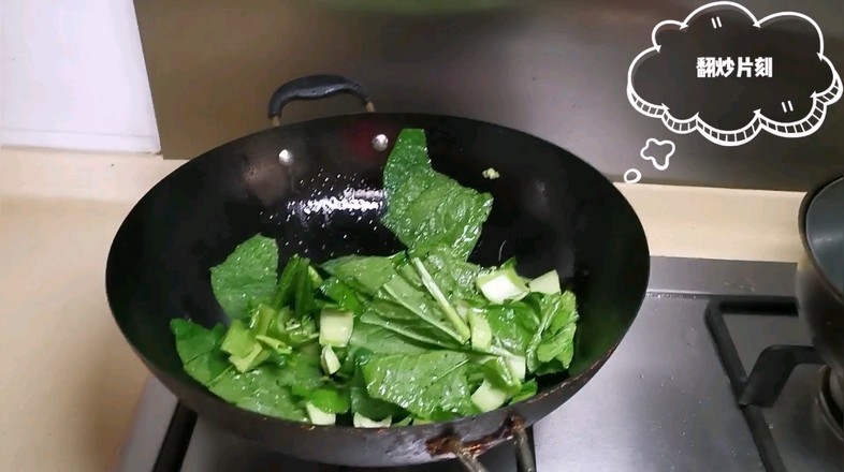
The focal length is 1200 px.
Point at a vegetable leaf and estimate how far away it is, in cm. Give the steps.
Location: (430, 202)
Edges: (392, 151), (469, 253)
Apparent size = √((469 − 392)² + (253 − 151)²) = 128 px
Actual size ≈ 9.4 cm
Distance = focal length × actual size ÷ apparent size = 1200 × 9.4 ÷ 128 = 88.1 cm
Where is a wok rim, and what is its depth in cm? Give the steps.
Location: (419, 429)
Edges: (105, 275), (638, 313)
Apparent size = √((638 − 105)² + (313 − 275)²) = 534 px
Actual size ≈ 29.5 cm
Distance = focal length × actual size ÷ apparent size = 1200 × 29.5 ÷ 534 = 66.3 cm
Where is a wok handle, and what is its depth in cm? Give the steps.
Location: (315, 92)
Edges: (270, 98), (362, 86)
Apparent size = √((362 − 270)² + (98 − 86)²) = 93 px
Actual size ≈ 6.8 cm
Distance = focal length × actual size ÷ apparent size = 1200 × 6.8 ÷ 93 = 87.7 cm
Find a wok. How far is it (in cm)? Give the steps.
Location: (313, 225)
Edges: (111, 251), (648, 255)
Apparent size = √((648 − 111)² + (255 − 251)²) = 537 px
Actual size ≈ 38.0 cm
Distance = focal length × actual size ÷ apparent size = 1200 × 38.0 ÷ 537 = 84.9 cm
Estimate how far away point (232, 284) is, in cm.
83.3
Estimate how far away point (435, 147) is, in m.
0.889
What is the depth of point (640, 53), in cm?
92.3
